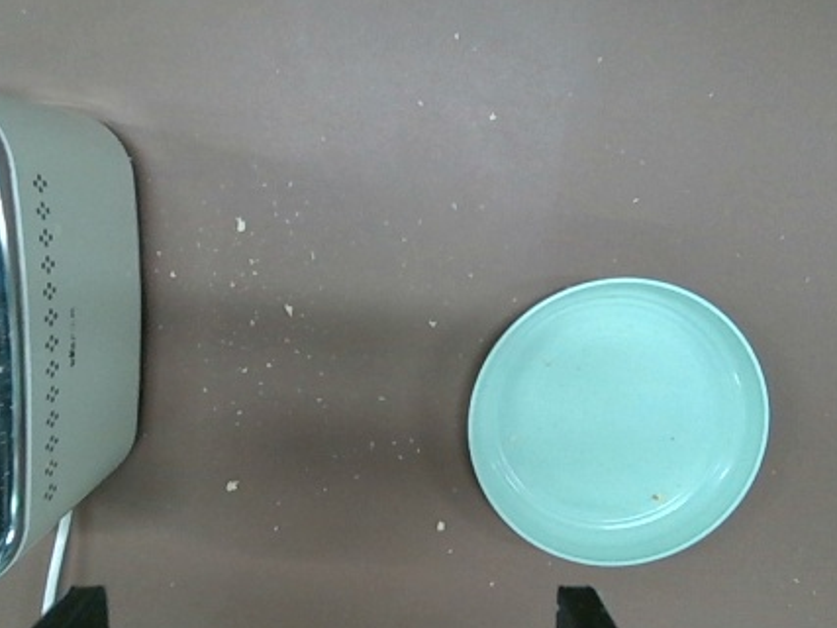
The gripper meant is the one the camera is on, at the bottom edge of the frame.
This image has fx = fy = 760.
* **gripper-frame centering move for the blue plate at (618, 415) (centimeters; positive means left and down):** [-17.1, 3.8]
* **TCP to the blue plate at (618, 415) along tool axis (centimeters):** 35.4
